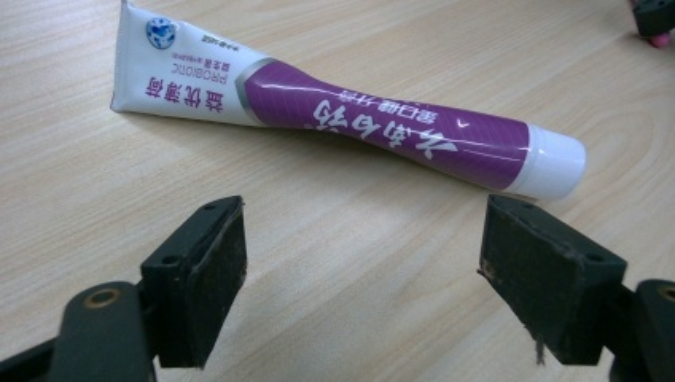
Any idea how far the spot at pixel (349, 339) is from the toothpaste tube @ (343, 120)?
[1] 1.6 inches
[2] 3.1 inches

2

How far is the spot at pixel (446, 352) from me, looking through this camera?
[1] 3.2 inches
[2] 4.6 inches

2

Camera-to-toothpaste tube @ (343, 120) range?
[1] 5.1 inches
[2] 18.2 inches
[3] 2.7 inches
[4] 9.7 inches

1

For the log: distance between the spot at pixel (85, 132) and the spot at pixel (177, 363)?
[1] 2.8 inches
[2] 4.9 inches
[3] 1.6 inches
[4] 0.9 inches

2

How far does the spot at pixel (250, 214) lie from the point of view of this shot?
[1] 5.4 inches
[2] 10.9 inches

1

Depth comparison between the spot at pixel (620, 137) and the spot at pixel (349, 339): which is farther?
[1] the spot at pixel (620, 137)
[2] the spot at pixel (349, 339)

1

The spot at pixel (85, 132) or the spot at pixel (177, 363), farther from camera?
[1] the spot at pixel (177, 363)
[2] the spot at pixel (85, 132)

2

